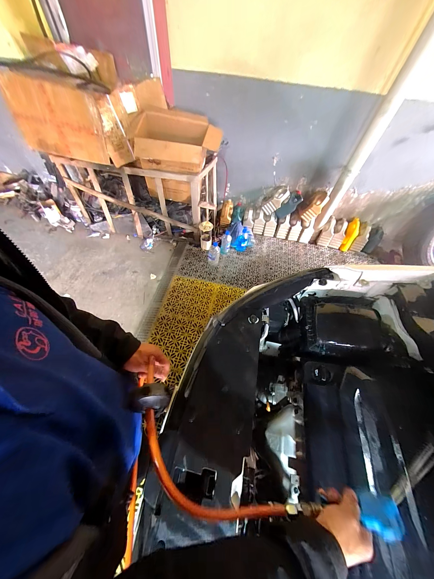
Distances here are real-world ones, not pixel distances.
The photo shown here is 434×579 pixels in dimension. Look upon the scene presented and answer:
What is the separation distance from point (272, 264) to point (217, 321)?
4.767 ft

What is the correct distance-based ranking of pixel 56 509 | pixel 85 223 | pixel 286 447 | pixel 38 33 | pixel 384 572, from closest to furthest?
pixel 56 509 → pixel 384 572 → pixel 286 447 → pixel 38 33 → pixel 85 223

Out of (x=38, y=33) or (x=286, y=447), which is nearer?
(x=286, y=447)

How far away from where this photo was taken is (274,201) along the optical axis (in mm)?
1957

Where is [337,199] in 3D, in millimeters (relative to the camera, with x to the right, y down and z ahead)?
(1198, -889, 1934)

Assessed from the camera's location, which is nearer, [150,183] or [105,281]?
[150,183]

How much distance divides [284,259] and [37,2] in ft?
7.405

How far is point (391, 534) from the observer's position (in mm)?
326

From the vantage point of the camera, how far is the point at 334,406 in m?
0.589

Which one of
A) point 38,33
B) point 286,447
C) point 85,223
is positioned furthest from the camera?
point 85,223

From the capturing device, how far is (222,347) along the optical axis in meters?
0.658

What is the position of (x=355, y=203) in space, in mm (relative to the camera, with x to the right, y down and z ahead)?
(1513, -932, 2123)

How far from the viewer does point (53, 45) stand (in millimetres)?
1125

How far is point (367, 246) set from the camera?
7.140ft

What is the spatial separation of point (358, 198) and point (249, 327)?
2.255 metres

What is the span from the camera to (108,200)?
1.713 meters

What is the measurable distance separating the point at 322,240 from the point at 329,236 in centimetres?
8.0

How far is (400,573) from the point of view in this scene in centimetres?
41.5

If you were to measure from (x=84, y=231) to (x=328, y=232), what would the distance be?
262.3 cm

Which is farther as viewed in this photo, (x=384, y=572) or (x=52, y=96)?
(x=52, y=96)

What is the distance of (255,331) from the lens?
66.8cm

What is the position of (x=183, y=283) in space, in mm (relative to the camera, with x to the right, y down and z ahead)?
(-294, -56, 1731)

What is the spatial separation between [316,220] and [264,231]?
54.9cm
